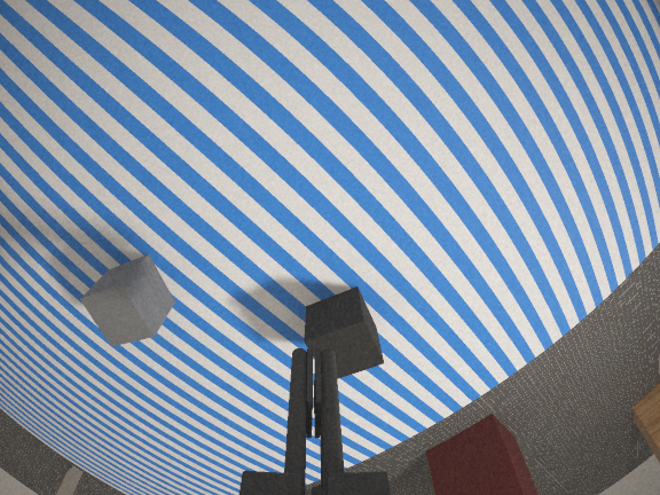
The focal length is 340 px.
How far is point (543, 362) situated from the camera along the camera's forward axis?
3.864 ft

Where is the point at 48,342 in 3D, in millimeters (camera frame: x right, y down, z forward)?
(-280, 91, 250)

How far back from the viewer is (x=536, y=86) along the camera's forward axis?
0.574 ft

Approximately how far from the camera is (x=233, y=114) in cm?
18.1

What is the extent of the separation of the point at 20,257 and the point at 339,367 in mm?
285

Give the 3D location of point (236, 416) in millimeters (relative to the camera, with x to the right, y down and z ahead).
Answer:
(-87, 160, 287)

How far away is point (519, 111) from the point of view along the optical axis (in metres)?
0.18

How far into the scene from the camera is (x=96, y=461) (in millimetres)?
348

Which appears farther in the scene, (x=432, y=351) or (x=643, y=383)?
(x=643, y=383)

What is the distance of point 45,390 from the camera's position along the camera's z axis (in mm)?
283

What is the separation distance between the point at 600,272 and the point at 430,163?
192 mm

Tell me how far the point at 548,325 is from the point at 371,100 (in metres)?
0.24

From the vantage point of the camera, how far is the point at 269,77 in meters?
0.17

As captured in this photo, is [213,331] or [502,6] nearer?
[502,6]

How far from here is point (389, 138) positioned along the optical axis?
0.19 meters

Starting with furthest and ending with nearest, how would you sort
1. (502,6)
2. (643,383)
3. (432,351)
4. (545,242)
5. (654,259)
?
(643,383)
(654,259)
(432,351)
(545,242)
(502,6)

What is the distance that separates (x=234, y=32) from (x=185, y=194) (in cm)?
10.3
